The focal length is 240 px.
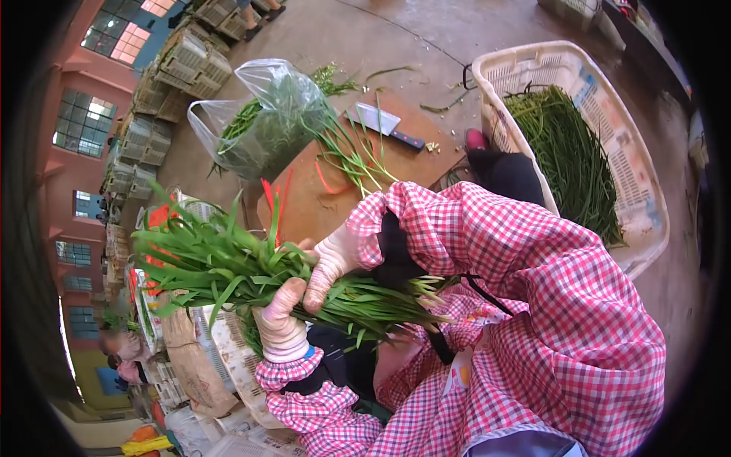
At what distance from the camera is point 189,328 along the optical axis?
34.84 inches

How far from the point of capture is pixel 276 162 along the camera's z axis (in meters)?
0.926

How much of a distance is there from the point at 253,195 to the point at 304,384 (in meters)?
1.299

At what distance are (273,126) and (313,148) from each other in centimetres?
24.6

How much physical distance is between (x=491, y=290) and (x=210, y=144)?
45.83 inches

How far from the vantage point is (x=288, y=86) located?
2.439 ft

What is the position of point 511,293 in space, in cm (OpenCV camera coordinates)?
(17.3, 7.9, 21.5)

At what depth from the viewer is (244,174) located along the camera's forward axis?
3.226 feet

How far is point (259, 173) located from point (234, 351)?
2.640 ft

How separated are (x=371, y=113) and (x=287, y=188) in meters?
0.365

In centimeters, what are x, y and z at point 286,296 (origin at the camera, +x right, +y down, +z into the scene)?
(-7.5, 7.6, 22.9)

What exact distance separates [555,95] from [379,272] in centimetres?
85.6

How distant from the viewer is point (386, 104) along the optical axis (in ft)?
2.158

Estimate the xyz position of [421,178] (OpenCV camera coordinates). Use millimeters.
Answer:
(159, -111, 567)

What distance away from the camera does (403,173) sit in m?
0.588

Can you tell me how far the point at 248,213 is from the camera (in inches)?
51.47

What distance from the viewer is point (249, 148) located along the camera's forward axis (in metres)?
0.856

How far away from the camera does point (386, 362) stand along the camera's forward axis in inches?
16.37
